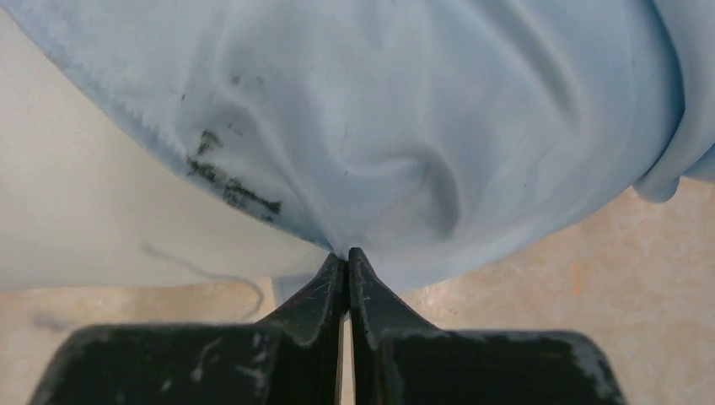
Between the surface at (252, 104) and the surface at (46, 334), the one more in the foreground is the surface at (252, 104).
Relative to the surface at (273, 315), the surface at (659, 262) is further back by 298 millimeters.
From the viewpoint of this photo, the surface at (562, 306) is 370 millimeters away.
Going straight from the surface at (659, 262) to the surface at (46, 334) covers 615 millimeters.
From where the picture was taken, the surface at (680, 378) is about 371 millimeters away.
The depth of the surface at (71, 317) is 340 millimeters.
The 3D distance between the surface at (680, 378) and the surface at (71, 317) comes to 608 millimeters.
